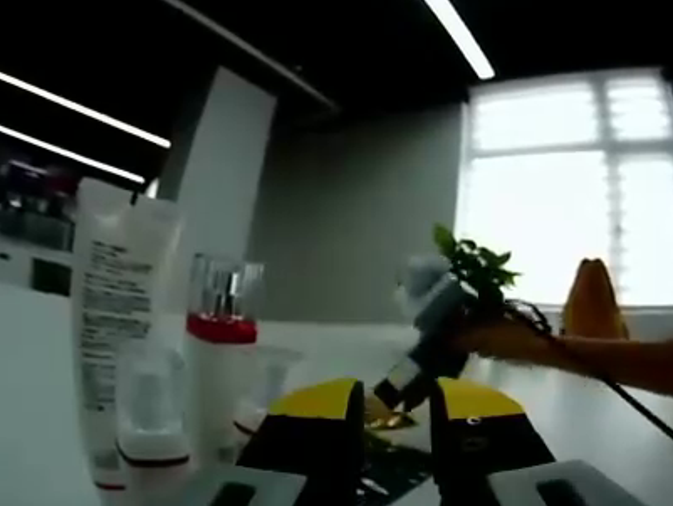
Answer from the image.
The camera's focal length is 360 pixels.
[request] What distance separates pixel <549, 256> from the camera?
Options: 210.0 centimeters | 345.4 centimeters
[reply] 210.0 centimeters
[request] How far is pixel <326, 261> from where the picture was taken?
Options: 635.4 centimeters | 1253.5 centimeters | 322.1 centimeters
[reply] 322.1 centimeters
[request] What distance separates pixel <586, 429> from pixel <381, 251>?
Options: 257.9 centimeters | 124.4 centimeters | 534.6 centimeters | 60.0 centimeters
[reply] 257.9 centimeters
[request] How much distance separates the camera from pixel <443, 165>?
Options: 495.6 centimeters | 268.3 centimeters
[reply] 268.3 centimeters
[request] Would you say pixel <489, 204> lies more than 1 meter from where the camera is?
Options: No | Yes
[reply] Yes
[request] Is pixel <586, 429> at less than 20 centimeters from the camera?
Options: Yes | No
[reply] No
